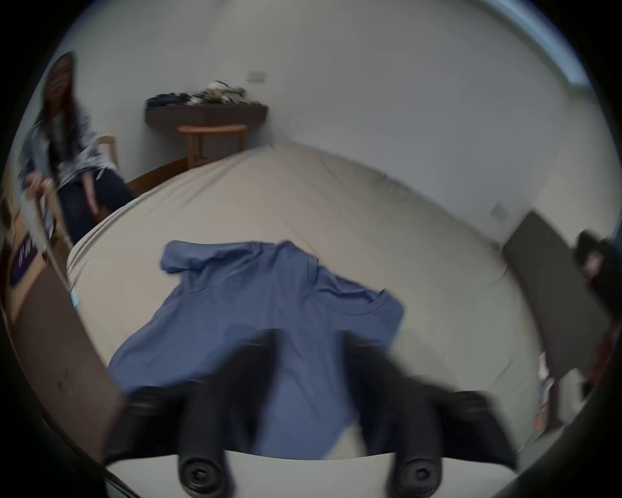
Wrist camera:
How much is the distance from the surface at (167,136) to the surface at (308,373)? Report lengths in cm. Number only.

205.2

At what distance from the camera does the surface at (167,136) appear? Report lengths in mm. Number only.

1159

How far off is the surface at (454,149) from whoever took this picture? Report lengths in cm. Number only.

86.0

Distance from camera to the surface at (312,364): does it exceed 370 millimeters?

No

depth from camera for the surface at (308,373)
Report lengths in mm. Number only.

231

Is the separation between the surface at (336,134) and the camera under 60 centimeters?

No

